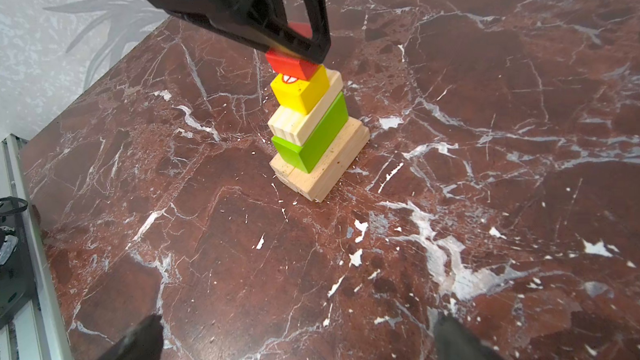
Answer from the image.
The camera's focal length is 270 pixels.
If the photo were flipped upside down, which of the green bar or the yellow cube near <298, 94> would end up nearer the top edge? The green bar.
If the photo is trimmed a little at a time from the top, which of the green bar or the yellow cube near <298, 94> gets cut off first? The yellow cube.
